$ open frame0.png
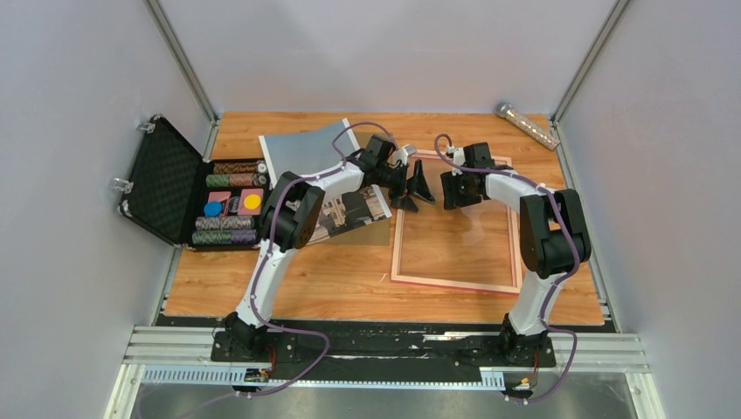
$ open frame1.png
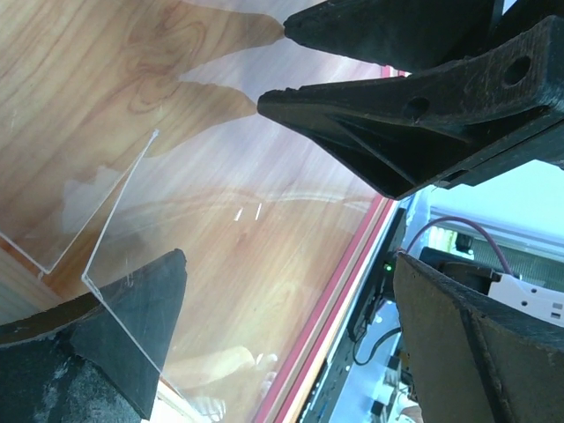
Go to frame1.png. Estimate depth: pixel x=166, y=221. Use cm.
15.7 cm.

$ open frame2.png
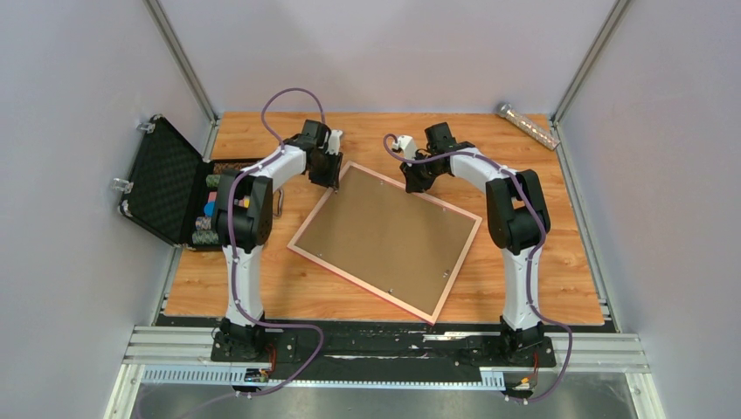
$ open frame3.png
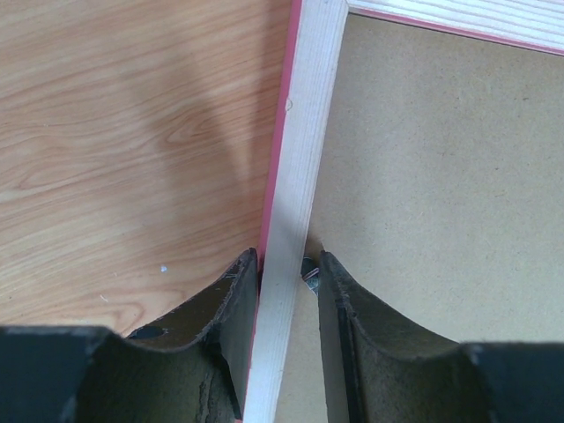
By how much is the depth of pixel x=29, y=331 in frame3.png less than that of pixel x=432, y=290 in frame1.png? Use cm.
7.4 cm.

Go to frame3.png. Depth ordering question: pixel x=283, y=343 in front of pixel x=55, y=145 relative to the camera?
No.

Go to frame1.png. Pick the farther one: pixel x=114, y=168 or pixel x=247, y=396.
Pixel x=247, y=396.

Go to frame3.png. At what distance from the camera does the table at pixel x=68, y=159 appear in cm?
13.4 cm.

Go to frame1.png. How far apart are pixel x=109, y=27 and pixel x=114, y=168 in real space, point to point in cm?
4.3 cm.

